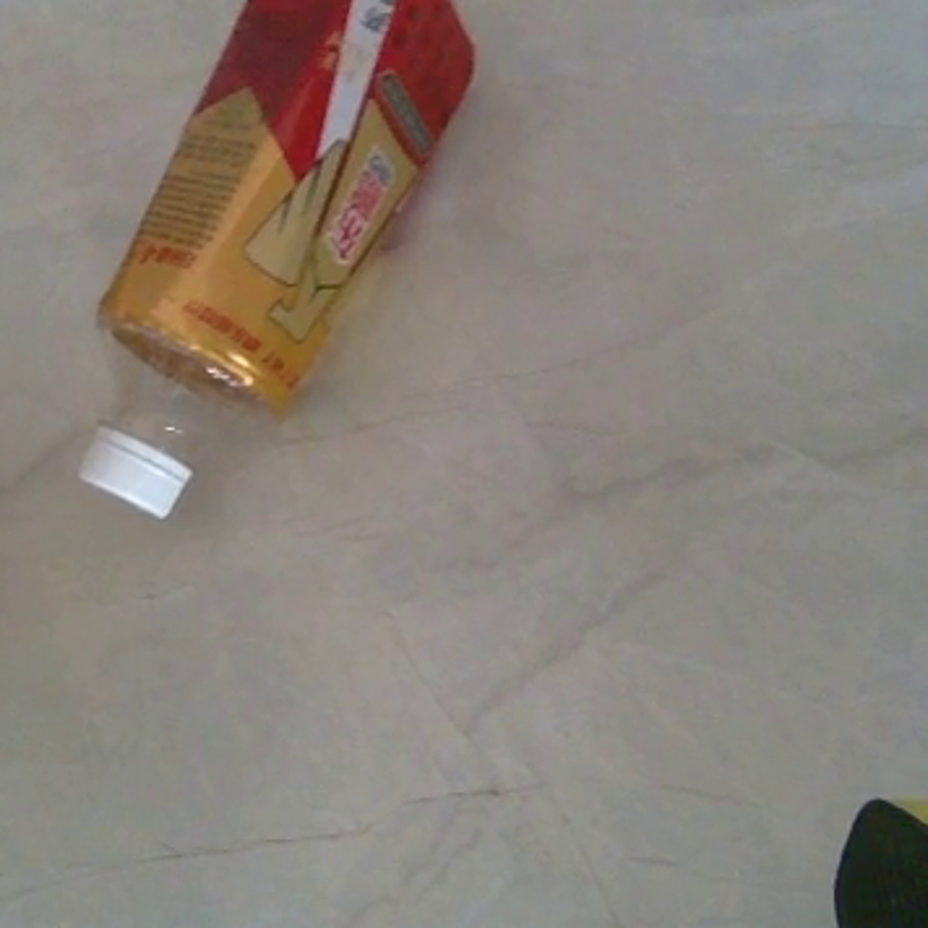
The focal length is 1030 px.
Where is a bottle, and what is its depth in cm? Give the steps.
Location: (337, 87)
Edge pixels: (164, 176), (359, 269)
Apparent span = sqrt((359 - 164)^2 + (269 - 176)^2) = 216 px
Real span ≈ 6.4 cm
Depth = focal length * real span / apparent span = 1030 * 6.4 / 216 = 30.5 cm
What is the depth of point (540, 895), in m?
0.246
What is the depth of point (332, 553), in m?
0.306
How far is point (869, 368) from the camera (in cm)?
25.6
